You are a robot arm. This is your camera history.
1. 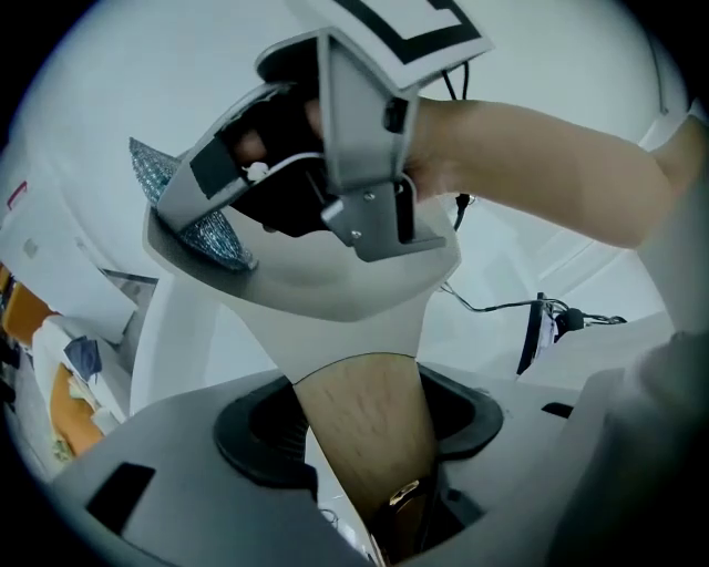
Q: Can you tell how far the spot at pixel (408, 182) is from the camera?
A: 100 mm
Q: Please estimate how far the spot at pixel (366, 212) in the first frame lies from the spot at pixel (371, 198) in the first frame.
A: 9 mm
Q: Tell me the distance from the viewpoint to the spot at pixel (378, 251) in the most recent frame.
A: 117 mm
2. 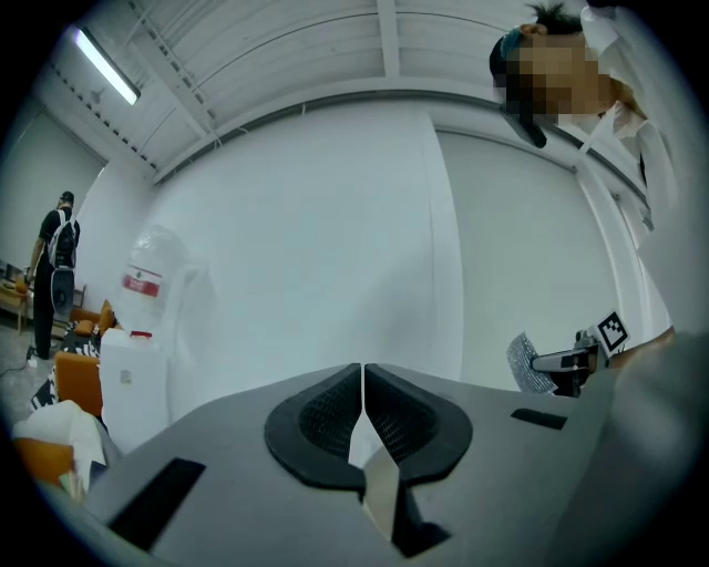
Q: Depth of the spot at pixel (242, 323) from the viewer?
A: 556 mm
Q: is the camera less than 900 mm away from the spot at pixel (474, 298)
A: yep
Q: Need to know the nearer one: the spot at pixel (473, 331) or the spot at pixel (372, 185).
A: the spot at pixel (473, 331)
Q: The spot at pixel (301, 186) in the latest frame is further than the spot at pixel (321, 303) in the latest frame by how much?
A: 178 mm
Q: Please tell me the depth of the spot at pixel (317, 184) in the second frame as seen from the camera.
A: 697 mm
